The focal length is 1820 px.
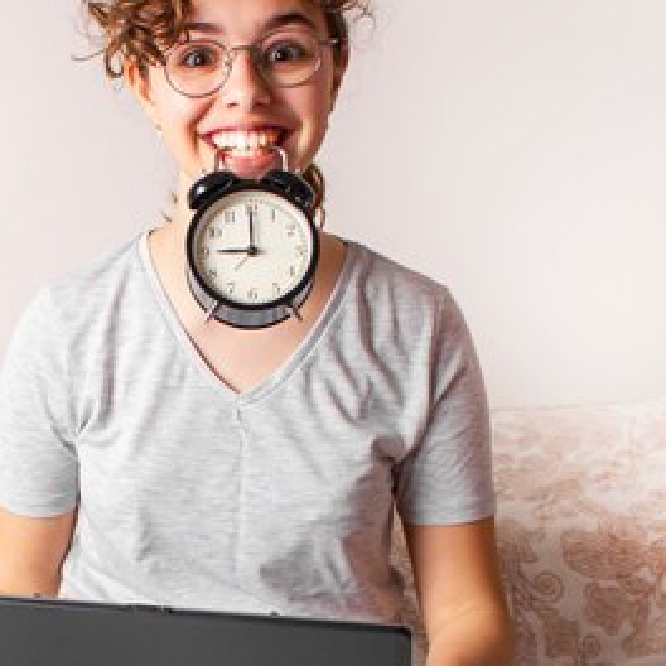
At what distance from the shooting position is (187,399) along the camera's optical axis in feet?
4.89

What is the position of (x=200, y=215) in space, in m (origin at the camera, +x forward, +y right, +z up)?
(1.36, -0.10, 0.09)

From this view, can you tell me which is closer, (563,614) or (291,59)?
(291,59)

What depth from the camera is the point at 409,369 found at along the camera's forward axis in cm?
152

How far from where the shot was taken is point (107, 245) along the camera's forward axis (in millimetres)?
2261

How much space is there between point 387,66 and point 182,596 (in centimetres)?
97

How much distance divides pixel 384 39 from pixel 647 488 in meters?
0.64

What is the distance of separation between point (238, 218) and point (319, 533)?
0.28 m

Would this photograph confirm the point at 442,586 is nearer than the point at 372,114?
Yes

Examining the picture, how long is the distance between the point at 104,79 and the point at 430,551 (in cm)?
91

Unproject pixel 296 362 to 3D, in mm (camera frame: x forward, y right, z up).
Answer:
(1498, -30, -24)

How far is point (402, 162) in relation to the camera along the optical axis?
231 cm

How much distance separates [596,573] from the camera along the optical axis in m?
2.00

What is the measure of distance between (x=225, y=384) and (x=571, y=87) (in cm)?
99

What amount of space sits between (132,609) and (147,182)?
1.13 metres

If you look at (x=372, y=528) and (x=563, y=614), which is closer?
(x=372, y=528)

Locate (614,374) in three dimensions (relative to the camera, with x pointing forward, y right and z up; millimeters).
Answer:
(2431, 371, -56)

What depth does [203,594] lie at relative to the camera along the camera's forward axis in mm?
1502

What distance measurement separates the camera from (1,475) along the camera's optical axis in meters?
1.55

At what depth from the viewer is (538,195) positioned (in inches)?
92.8

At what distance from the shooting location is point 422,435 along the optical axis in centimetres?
153
